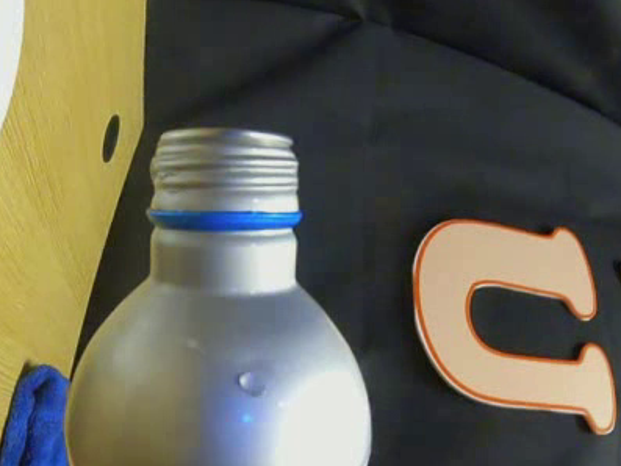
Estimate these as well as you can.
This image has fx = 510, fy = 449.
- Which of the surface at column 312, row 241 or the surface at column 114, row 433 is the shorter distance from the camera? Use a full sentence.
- The nearer to the camera, of the surface at column 312, row 241 and the surface at column 114, row 433, is the surface at column 114, row 433.
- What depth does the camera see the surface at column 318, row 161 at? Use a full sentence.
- The surface at column 318, row 161 is at a depth of 589 mm.
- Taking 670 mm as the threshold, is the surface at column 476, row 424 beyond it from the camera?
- No
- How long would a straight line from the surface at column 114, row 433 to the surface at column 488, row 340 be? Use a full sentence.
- distance from the surface at column 114, row 433 to the surface at column 488, row 340 is roughly 518 mm
